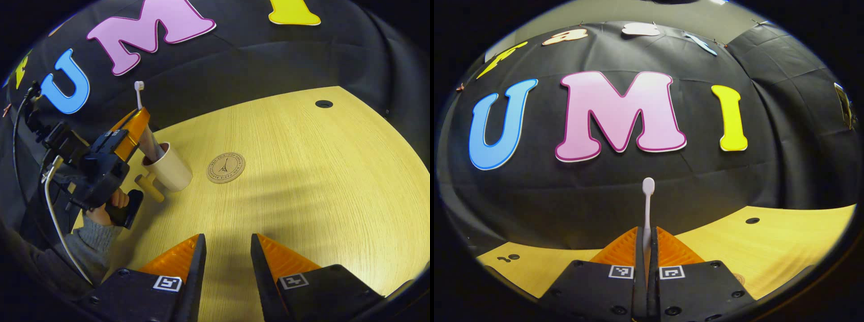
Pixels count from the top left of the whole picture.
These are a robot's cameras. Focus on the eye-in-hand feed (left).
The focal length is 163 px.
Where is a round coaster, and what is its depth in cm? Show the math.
Location: (226, 167)
Edges: (209, 178), (243, 157)
Apparent size = √((243 - 209)² + (178 - 157)²) = 40 px
Physical size ≈ 9.3 cm
Distance from the camera = focal length × physical size / apparent size = 163 × 9.3 / 40 = 37.9 cm
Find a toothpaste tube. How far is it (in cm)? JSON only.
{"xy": [151, 143], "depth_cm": 31.3}
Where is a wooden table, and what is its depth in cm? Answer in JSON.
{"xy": [331, 192], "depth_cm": 22.6}
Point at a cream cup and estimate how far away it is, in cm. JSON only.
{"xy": [173, 171], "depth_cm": 34.7}
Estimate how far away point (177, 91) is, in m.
0.498
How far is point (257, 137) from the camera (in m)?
0.395
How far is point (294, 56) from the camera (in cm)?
37.6
